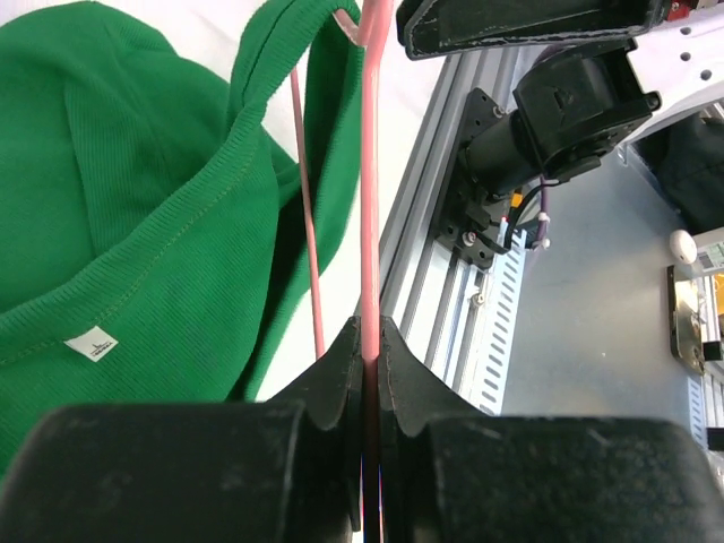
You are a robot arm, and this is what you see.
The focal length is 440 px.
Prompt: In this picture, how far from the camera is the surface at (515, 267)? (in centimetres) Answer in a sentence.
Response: From the viewpoint of this photo, the surface at (515, 267) is 43.1 centimetres away.

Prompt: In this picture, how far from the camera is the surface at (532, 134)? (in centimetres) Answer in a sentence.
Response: From the viewpoint of this photo, the surface at (532, 134) is 33.6 centimetres away.

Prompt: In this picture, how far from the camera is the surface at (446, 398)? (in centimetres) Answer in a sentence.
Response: From the viewpoint of this photo, the surface at (446, 398) is 8.2 centimetres away.

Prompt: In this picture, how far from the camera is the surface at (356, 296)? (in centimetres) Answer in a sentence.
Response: From the viewpoint of this photo, the surface at (356, 296) is 31.5 centimetres away.

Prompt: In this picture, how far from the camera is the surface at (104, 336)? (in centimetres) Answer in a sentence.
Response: From the viewpoint of this photo, the surface at (104, 336) is 16.8 centimetres away.

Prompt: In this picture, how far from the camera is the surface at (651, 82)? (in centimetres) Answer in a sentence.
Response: From the viewpoint of this photo, the surface at (651, 82) is 30.1 centimetres away.

